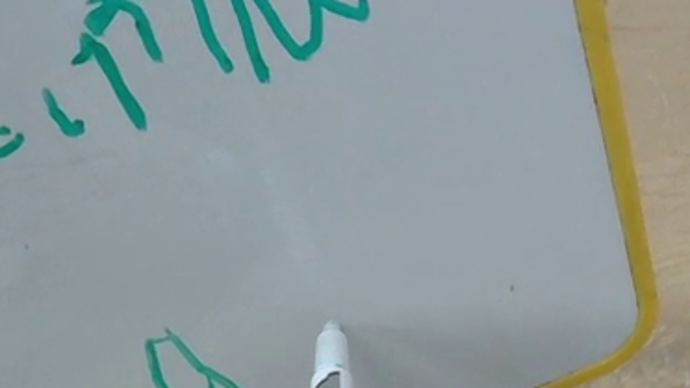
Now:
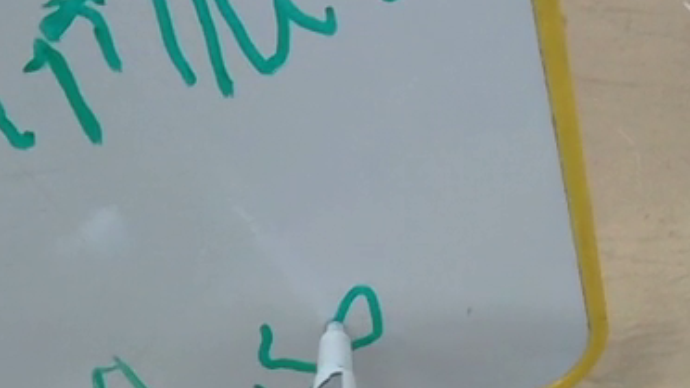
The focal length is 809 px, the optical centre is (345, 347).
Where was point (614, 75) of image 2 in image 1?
[636, 22]
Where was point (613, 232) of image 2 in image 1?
[638, 173]
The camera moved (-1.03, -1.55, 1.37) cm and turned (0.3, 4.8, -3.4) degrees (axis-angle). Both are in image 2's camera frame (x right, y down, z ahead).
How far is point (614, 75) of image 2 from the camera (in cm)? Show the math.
Same point in image 1: (636, 22)
Lens distortion: small
With the camera's turn undone = (636, 22) rotated by (-0.3, -4.8, 3.4) degrees = (579, 51)
Parallax in x = 579 - 614 = -35 px
Pixels from centre = 579 - 345 = 234 px
Depth = (focal length · move right - pixels from centre · move ahead) / parallax = (809 · (-1.03) - 234 · 1.37) / (-35) = (-833.27 - 320.58) / (-35) = -1153.85 / (-35) = 33.0 cm
